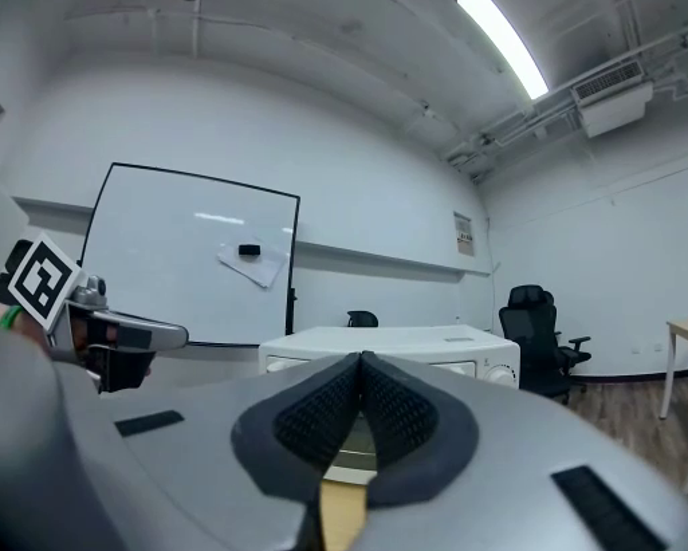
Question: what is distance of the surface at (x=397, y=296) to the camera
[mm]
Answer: ~1800 millimeters

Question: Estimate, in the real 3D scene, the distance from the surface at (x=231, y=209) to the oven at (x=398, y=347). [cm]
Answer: ~108.9 centimeters

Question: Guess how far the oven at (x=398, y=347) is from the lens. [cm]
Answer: ~30.8 centimeters

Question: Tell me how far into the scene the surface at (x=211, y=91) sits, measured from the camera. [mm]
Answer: ~1073 millimeters

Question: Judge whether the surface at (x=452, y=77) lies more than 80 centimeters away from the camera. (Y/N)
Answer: Y

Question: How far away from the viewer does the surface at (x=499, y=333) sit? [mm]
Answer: ~2223 millimeters

